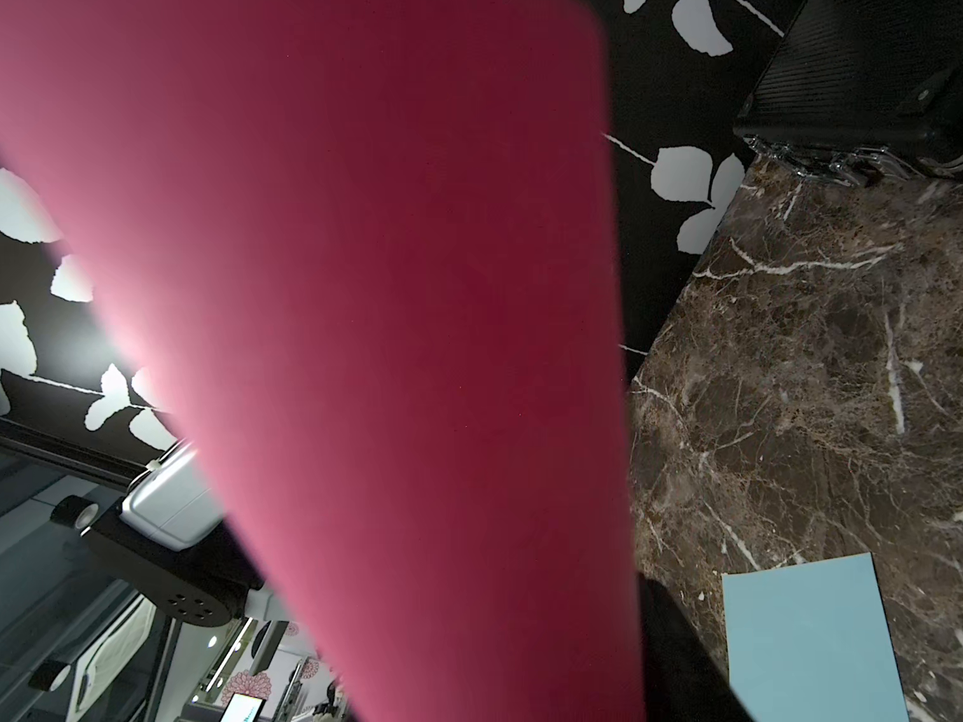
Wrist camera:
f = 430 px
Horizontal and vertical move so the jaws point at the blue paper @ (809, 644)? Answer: 0.164 meters right; 0.181 meters down
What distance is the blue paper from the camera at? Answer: 0.264 meters
